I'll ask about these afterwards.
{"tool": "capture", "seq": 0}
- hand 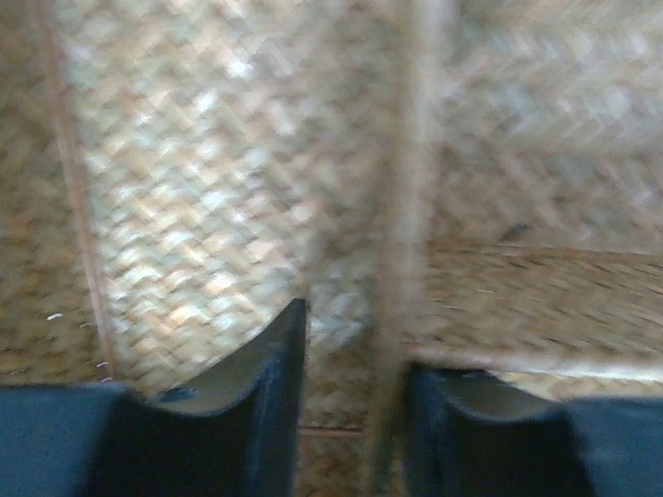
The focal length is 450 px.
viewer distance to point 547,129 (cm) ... 12.6
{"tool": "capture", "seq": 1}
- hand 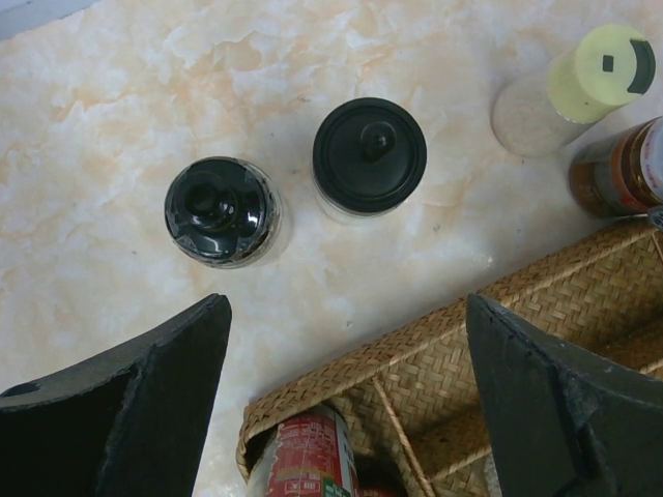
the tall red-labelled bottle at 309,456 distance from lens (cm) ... 23.7
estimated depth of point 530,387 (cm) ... 9.6
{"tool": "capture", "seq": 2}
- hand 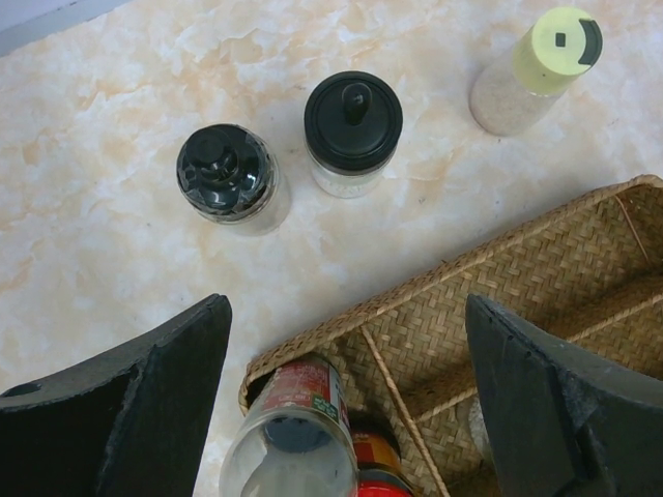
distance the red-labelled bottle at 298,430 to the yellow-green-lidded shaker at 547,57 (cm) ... 26.8
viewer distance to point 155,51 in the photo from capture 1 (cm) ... 34.7
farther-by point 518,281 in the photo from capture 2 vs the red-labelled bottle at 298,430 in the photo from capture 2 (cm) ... 17.3
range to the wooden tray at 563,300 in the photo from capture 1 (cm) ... 35.0
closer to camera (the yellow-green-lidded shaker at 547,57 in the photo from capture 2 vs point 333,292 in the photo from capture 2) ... yellow-green-lidded shaker at 547,57 in the photo from capture 2
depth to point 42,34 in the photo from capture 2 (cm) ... 39.5
